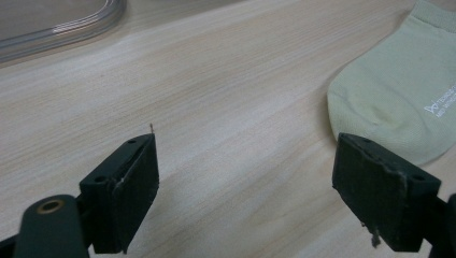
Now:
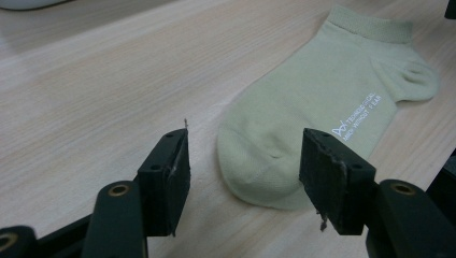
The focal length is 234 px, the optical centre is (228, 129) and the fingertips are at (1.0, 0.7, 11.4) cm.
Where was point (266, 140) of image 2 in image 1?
[366, 109]
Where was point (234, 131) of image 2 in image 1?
[341, 97]
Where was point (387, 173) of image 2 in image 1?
out of view
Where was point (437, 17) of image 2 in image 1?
out of view
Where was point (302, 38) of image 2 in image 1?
[386, 30]
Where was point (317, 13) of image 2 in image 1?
[397, 9]
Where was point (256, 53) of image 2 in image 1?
[345, 39]
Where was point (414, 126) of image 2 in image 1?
out of view
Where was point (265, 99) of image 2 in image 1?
[360, 77]
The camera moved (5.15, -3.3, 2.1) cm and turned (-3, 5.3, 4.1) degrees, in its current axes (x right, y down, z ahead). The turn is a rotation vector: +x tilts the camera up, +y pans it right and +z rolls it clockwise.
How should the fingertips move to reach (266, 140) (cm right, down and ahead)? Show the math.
Same point in image 1: (366, 109)
Lens distortion: small
With the camera's turn undone = (366, 109) rotated by (3, -5.3, -4.1) degrees = (337, 89)
Disparity in x = 337 − 266 = 71 px
Pixels from centre = 337 − 228 = 109 px
Depth = (focal length × move right − pixels from centre × move ahead) ÷ disparity = (234 × 5.15 − 109 × 2.1) ÷ 71 = (1205.1 − 228.9) ÷ 71 = 976.2 ÷ 71 = 13.7 cm
Right of the camera = (x − centre x) × depth ÷ focal length = (266 − 228) × 13.7 ÷ 234 = 2.2 cm
Down from the camera = (y − centre y) × depth ÷ focal length = (140 − 129) × 13.7 ÷ 234 = 0.6 cm
From the fingertips = (right, down, depth) − fingertips = (2.2, 0.6, 13.7) − (1.0, 0.7, 11.4) = (1.2, -0.1, 2.3) cm
Between the fingers? no
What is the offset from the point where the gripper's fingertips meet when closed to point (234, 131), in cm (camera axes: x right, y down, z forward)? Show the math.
Same point in image 1: (341, 97)
Lens distortion: small
With the camera's turn undone = (341, 97) rotated by (3, -5.3, -4.1) degrees = (313, 79)
Disparity in x = 313 − 234 = 79 px
Pixels from centre = 313 − 228 = 85 px
Depth = (focal length × move right − pixels from centre × move ahead) ÷ disparity = (234 × 5.15 − 85 × 2.1) ÷ 79 = (1205.1 − 178.5) ÷ 79 = 1026.6 ÷ 79 = 13.0 cm
Right of the camera = (x − centre x) × depth ÷ focal length = (234 − 228) × 13.0 ÷ 234 = 0.3 cm
Down from the camera = (y − centre y) × depth ÷ focal length = (131 − 129) × 13.0 ÷ 234 = 0.1 cm
From the fingertips = (right, down, depth) − fingertips = (0.3, 0.1, 13.0) − (1.0, 0.7, 11.4) = (-0.7, -0.6, 1.6) cm
Between the fingers? no
